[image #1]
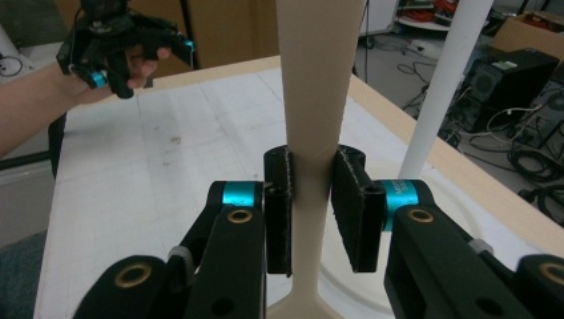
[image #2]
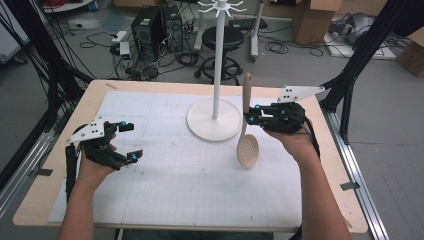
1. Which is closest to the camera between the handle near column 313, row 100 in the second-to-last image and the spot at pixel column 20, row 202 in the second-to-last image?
handle near column 313, row 100 in the second-to-last image
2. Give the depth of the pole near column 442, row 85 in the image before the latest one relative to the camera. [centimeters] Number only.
21.9
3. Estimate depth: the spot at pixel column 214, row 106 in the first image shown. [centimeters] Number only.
54.4
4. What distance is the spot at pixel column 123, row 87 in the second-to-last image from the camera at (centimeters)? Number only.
40.2
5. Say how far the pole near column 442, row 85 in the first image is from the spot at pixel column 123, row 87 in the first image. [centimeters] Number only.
39.3
